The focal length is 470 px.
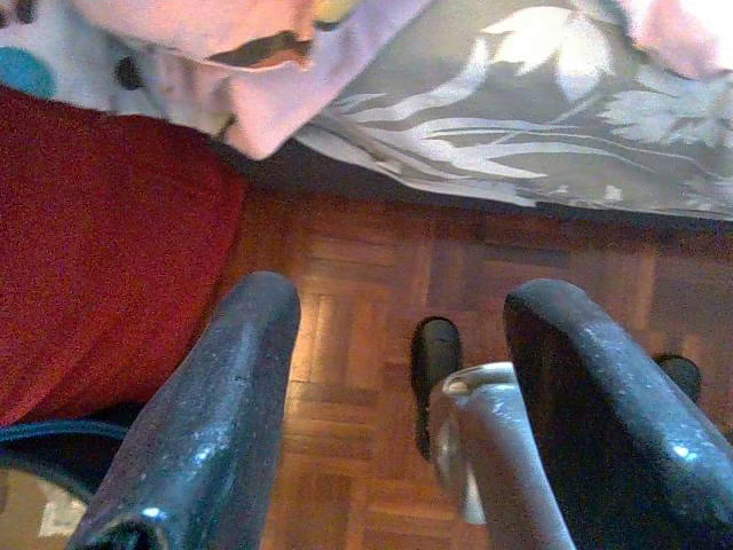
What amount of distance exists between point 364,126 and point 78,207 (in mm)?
236

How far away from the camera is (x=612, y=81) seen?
276mm

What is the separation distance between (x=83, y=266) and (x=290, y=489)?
433 millimetres

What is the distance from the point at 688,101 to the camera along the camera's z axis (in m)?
0.282

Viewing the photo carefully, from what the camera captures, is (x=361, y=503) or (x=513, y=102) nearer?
(x=513, y=102)

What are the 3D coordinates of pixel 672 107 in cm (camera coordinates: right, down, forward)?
(19.4, -10.6, 28.8)

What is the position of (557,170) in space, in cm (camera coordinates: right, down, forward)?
(15.9, -8.7, 38.2)

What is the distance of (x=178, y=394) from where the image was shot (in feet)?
0.199

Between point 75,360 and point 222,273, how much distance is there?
271mm

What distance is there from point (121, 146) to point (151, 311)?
18.1 cm

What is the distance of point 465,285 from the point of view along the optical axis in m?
0.649

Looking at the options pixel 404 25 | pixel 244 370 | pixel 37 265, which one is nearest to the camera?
pixel 244 370

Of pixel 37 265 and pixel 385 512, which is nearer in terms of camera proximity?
pixel 37 265

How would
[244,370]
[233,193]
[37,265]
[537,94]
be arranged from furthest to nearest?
[233,193], [37,265], [537,94], [244,370]

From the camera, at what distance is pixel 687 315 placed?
65.1 centimetres

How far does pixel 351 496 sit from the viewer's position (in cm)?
65.1

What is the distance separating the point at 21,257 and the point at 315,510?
0.507 meters

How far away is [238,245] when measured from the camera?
663 mm

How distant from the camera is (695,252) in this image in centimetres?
65.3

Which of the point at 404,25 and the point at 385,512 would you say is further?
the point at 385,512

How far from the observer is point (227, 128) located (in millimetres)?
303

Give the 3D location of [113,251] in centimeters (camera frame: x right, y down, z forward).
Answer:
(-22.7, -2.1, 41.3)

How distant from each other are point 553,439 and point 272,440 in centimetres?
4.9
